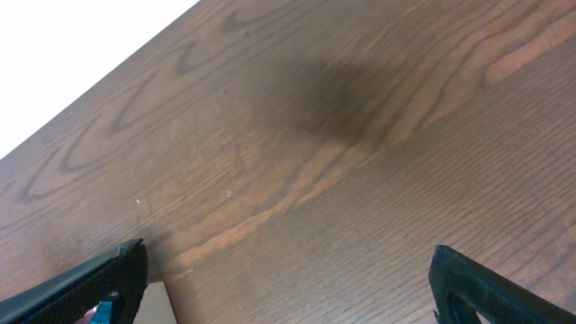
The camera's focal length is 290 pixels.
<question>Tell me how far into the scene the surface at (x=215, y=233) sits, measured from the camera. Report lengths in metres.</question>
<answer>0.335 metres</answer>
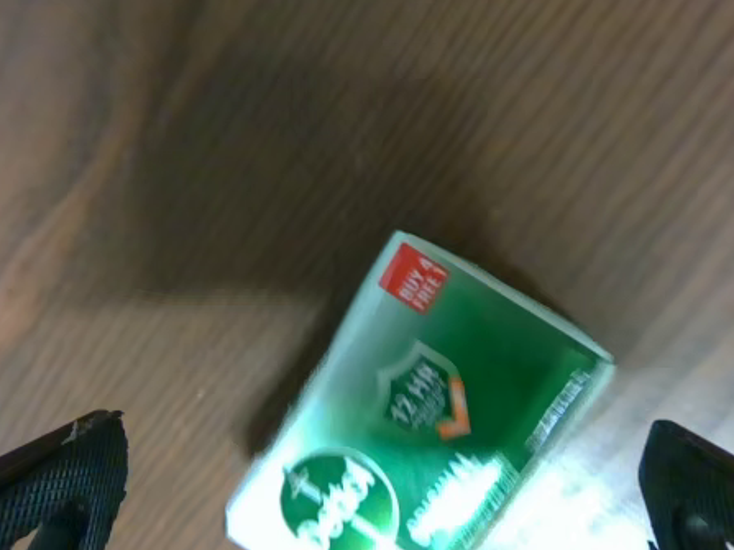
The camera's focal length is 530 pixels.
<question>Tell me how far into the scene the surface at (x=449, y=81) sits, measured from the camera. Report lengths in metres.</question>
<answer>0.138 metres</answer>
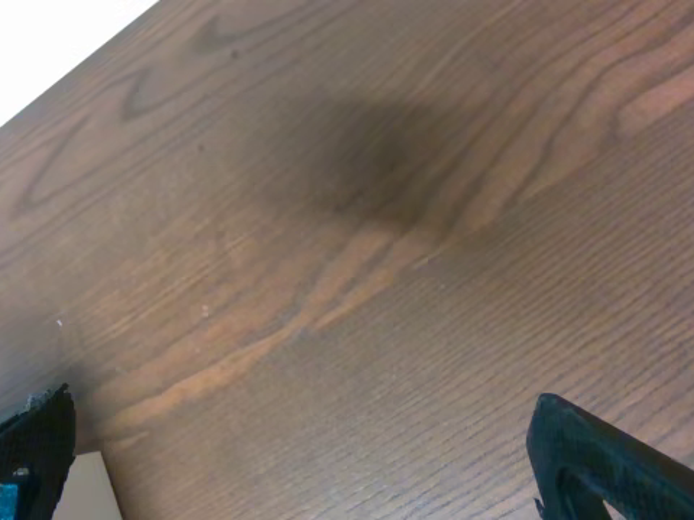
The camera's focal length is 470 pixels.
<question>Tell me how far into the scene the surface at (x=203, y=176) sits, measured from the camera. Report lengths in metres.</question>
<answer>0.363 metres</answer>
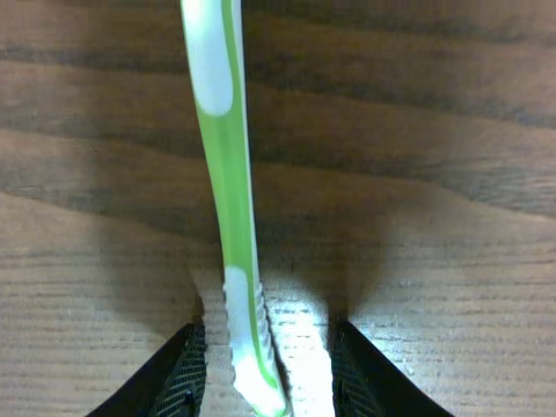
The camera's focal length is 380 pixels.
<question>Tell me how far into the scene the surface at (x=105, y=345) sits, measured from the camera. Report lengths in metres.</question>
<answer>0.102 metres</answer>
